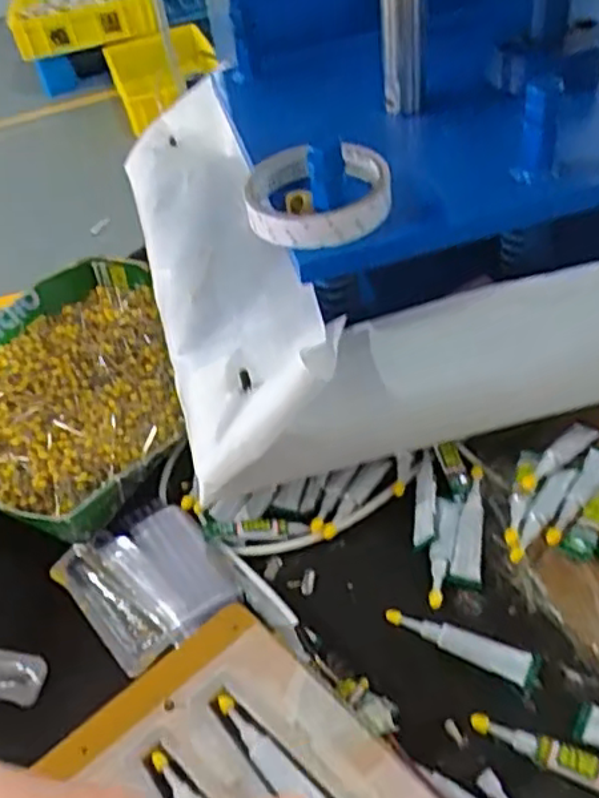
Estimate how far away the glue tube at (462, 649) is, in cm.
42.2
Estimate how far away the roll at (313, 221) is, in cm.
46.5
